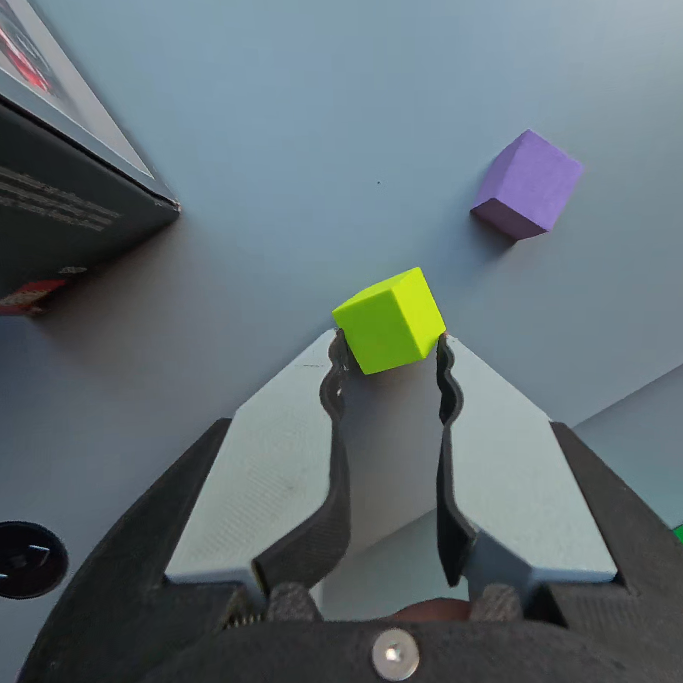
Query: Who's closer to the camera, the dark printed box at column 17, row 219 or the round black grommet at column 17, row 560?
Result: The dark printed box is in front.
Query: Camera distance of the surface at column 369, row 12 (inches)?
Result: I'd estimate 6.2 in.
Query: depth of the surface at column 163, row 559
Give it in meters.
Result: 0.065 m.
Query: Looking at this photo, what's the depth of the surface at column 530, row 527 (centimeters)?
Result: Around 6.3 cm.
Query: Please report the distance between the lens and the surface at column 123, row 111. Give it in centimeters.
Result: About 15.9 cm from the camera.
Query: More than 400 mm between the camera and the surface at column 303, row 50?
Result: No.
